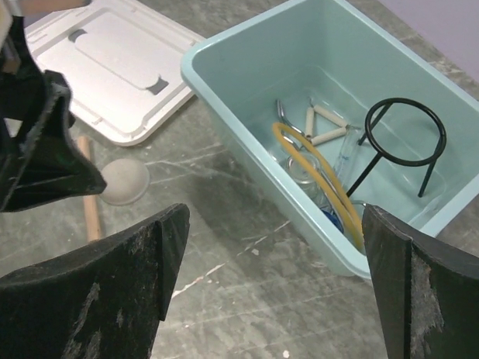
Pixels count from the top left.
Input: Tell me the sideways offset of the long tan rubber hose relative to the end effector.
[A] 7 cm left [B] 7 cm right
Output: B
Input: tcp to the long tan rubber hose along the approach axis, how far
[A] 7 cm [B] 13 cm
Output: B
